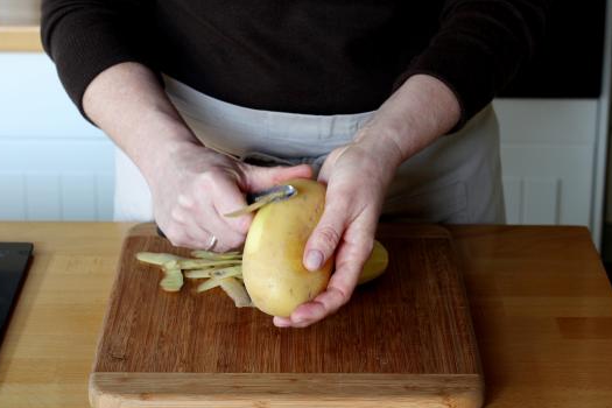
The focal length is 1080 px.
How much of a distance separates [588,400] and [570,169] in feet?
3.94

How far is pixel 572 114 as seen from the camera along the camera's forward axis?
200 centimetres

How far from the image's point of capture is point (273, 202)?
95 cm

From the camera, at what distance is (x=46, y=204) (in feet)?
6.21

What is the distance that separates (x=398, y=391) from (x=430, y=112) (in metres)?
0.32

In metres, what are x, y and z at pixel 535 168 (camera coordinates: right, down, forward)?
(0.43, -0.07, 2.04)

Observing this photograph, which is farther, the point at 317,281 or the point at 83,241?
the point at 83,241

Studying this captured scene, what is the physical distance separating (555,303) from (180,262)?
14.4 inches

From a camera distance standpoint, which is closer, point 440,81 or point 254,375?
point 254,375

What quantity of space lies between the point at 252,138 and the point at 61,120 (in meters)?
0.69

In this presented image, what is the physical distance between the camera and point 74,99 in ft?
3.77

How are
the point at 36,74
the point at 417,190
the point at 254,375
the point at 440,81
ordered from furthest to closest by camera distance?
the point at 36,74 > the point at 417,190 > the point at 440,81 > the point at 254,375

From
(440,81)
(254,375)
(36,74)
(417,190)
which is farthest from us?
(36,74)

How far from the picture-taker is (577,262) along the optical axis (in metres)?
1.14

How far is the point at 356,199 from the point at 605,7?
1146 mm

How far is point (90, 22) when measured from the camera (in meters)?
1.17

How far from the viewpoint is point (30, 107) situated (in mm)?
1812

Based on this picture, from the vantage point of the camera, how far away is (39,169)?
187 cm

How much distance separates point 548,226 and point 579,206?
88 centimetres

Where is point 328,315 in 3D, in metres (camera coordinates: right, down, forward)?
(0.02, 0.10, 0.96)

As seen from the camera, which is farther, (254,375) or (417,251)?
(417,251)

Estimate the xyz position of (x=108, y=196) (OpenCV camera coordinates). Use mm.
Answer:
(-347, -13, 1906)

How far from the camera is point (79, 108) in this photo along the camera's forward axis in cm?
116
